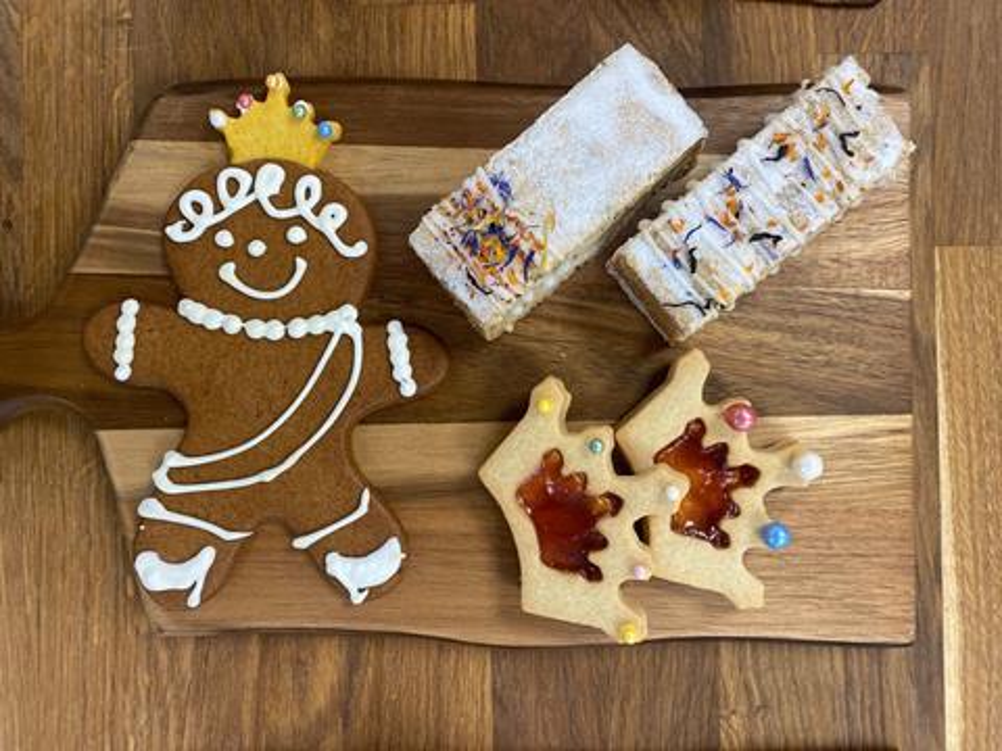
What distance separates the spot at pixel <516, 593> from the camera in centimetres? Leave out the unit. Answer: 56.0
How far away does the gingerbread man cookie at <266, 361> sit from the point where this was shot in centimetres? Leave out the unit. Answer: 55.8
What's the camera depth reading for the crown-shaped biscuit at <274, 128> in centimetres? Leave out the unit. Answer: 56.5
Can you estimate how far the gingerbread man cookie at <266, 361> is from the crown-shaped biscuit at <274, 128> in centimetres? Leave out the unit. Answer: 8.8
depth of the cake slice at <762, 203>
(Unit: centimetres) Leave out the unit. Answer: 53.1
